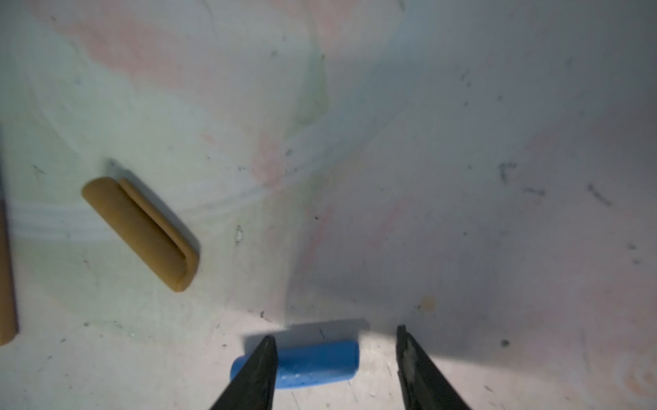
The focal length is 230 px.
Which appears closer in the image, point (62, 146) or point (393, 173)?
point (393, 173)

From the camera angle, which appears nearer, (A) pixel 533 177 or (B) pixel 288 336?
(A) pixel 533 177

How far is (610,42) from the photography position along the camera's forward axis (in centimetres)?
7.2

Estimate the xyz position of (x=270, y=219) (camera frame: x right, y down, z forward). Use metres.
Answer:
(-0.027, 0.002, 0.099)

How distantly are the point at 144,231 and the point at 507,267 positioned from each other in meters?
0.148

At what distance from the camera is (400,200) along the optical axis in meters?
0.090

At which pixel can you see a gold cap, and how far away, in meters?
[142, 231], 0.100 meters

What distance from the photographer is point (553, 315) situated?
3.41 inches

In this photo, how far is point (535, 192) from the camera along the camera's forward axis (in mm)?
82

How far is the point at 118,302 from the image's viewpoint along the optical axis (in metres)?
0.120

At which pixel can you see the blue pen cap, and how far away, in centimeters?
[317, 366], 9.9 centimeters

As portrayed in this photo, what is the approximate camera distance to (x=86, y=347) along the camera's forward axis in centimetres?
12.9

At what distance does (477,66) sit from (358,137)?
45mm

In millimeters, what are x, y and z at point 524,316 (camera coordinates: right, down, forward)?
(73, 36, 88)

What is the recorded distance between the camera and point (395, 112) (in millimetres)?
85

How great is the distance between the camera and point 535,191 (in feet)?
0.268

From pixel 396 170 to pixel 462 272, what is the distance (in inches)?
1.77

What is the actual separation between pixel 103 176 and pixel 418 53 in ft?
0.483
